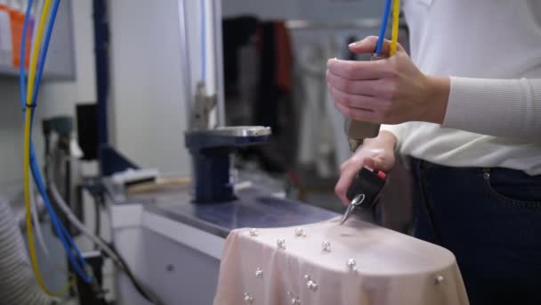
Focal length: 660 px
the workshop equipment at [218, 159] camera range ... 1.3 m
